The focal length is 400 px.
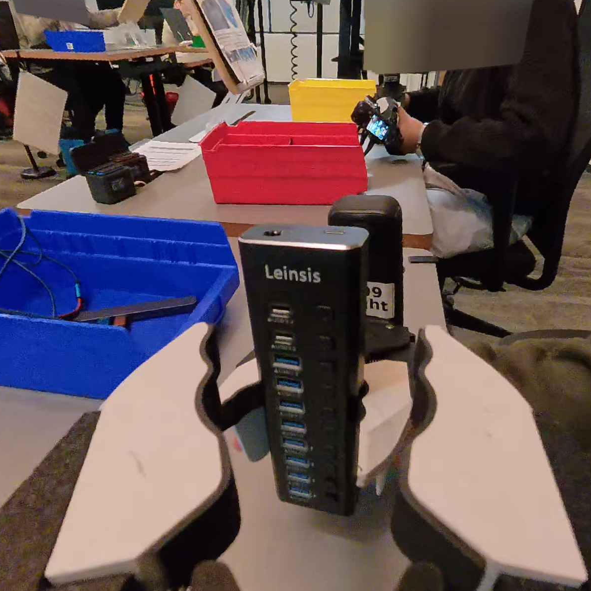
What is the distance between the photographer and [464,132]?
911 millimetres

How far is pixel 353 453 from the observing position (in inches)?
7.80

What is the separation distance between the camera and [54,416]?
0.37 metres

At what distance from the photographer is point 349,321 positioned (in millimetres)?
167

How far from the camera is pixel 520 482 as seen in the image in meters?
0.07

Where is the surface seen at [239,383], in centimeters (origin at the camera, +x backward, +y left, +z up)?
(-20.5, 2.9, -4.9)

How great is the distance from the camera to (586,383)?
0.30 meters

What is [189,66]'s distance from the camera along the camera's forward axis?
4031mm

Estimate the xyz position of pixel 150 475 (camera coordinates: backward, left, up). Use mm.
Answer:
(-71, 27, -34)

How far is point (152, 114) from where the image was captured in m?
4.12

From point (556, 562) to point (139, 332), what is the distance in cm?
48.4

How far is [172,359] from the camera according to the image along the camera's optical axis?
4.20 inches

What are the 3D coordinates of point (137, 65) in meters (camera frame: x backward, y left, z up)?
(-3.379, 1.154, 1.631)

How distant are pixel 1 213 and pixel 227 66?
0.74 m
